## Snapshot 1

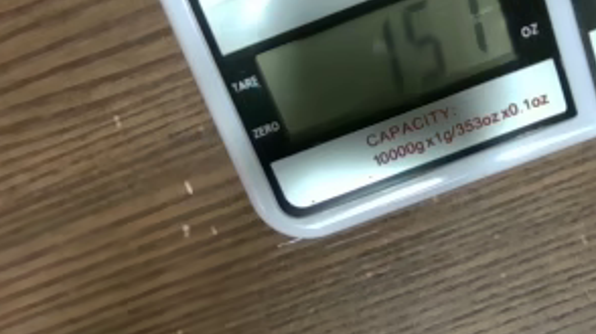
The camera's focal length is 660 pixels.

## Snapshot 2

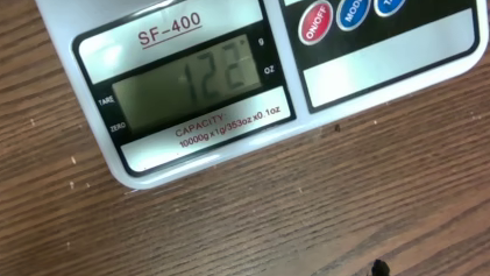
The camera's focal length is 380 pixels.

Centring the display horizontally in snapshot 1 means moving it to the left.
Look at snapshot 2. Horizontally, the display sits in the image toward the left.
